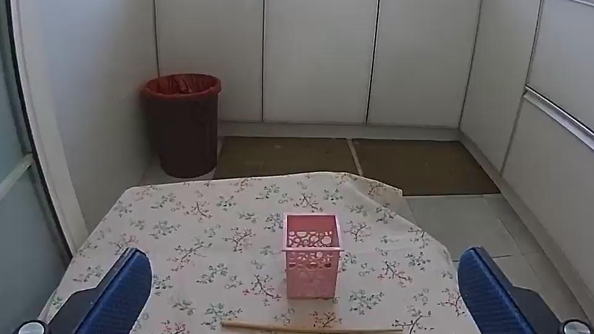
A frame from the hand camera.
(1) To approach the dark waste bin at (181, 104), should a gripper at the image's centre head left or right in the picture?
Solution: Left.
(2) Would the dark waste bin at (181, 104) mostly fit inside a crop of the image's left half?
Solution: Yes.
